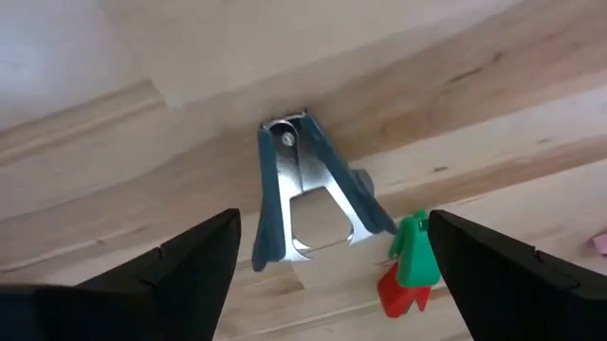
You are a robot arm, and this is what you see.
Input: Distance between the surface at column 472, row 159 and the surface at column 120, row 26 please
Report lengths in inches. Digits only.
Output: 5
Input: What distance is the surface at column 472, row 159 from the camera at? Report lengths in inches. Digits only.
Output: 5
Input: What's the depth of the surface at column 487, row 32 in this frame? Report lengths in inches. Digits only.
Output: 4
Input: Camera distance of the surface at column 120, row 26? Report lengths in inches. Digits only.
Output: 3
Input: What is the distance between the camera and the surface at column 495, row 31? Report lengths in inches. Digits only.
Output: 4
